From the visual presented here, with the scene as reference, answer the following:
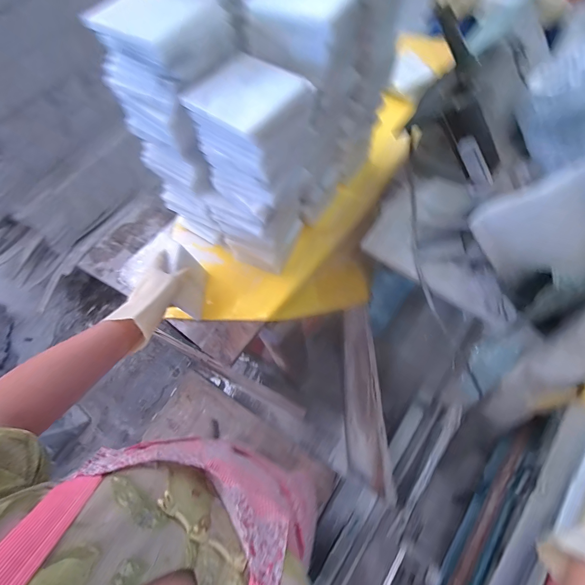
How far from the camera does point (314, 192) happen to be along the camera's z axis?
0.565 m

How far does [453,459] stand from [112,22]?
139.2 centimetres

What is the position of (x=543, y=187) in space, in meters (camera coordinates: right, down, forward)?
(0.302, -0.126, 0.384)

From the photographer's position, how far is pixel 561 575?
1.122ft

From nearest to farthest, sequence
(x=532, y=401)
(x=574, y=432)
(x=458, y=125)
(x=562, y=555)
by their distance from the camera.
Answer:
(x=562, y=555) → (x=458, y=125) → (x=574, y=432) → (x=532, y=401)

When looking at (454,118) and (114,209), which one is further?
(114,209)

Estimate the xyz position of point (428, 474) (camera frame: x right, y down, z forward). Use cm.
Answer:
(26.4, 35.3, 61.9)

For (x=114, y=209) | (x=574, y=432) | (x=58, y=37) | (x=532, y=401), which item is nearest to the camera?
(x=574, y=432)

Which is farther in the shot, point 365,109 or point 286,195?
point 365,109

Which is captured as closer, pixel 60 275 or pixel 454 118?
pixel 454 118

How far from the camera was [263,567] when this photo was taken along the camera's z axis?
0.231 metres

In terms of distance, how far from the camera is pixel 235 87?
1.123ft

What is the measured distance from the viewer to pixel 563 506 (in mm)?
446

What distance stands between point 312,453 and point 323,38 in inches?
47.46

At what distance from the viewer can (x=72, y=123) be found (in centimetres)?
124.1

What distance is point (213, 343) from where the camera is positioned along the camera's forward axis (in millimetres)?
556

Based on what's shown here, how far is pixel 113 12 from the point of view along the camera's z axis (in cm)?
35.0

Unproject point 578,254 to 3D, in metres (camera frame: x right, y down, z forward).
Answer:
(0.372, -0.050, 0.415)

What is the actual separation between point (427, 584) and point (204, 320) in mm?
701

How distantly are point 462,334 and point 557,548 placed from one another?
33.63 inches

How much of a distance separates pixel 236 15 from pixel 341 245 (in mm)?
404

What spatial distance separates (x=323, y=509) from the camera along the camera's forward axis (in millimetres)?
1106

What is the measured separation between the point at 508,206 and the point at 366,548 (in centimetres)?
86.1
